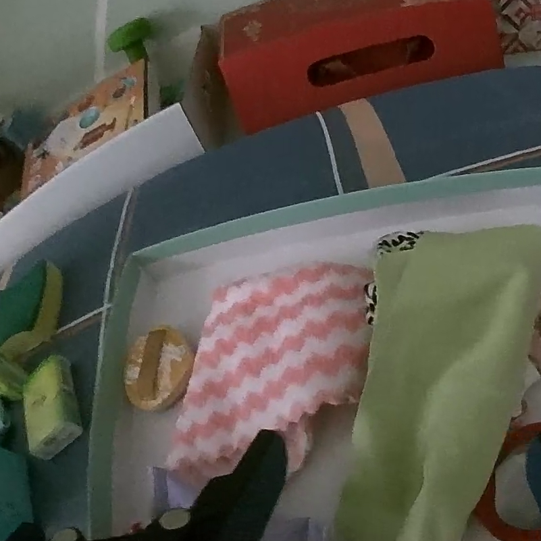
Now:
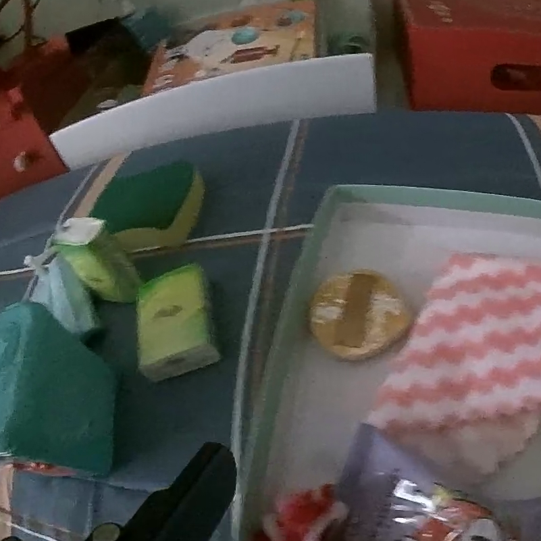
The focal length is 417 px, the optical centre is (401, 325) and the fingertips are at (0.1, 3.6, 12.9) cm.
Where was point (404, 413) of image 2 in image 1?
[189, 451]
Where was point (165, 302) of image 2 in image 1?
[36, 394]
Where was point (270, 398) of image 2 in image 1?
[100, 458]
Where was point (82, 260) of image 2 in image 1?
out of view
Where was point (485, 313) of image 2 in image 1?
[238, 341]
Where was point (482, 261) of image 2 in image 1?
[235, 289]
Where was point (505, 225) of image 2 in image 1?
[291, 236]
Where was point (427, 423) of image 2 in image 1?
[208, 457]
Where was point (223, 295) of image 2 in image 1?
[81, 374]
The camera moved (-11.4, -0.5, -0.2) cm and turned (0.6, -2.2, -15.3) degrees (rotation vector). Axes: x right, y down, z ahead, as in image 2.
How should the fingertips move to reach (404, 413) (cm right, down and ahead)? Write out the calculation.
Match in image 1: (189, 451)
Lens distortion: too large to triangulate
Depth ≈ 18.9 cm
Right of the camera = (x - centre x) × depth / focal length = (404 - 401) × 18.9 / 417 = 0.1 cm
Down from the camera = (y - centre y) × depth / focal length = (413 - 325) × 18.9 / 417 = 4.0 cm
From the fingertips = (right, down, depth) - fingertips = (0.1, 4.0, 18.9) - (0.1, 3.6, 12.9) = (0.0, 0.4, 6.0) cm
Between the fingers? no
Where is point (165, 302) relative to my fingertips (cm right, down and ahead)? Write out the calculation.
Match in image 1: (36, 394)
Lens distortion: too large to triangulate
Depth ≈ 22.0 cm
Right of the camera ≈ -14.2 cm
Down from the camera ≈ -1.4 cm
From the fingertips = (right, down, depth) - fingertips = (-14.2, -1.4, 22.0) - (0.1, 3.6, 12.9) = (-14.3, -5.0, 9.1) cm
Between the fingers? no
